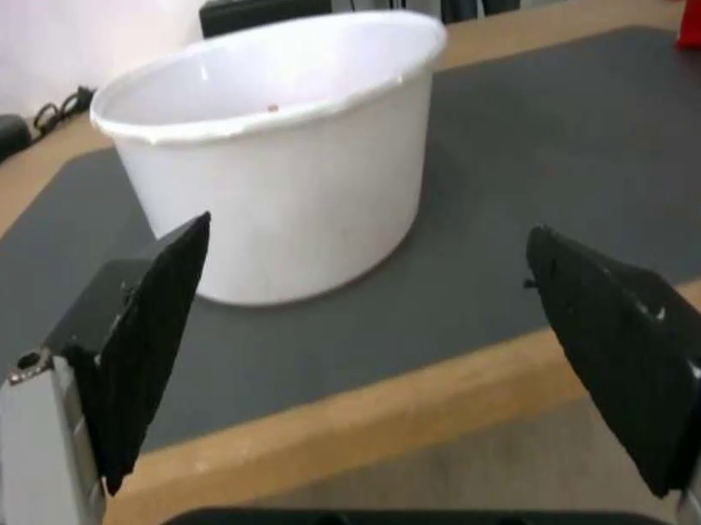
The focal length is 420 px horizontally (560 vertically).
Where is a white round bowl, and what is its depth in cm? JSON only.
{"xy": [285, 128], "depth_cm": 18.2}
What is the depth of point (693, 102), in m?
0.362
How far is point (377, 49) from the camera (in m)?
0.329
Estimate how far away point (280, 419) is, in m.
0.185
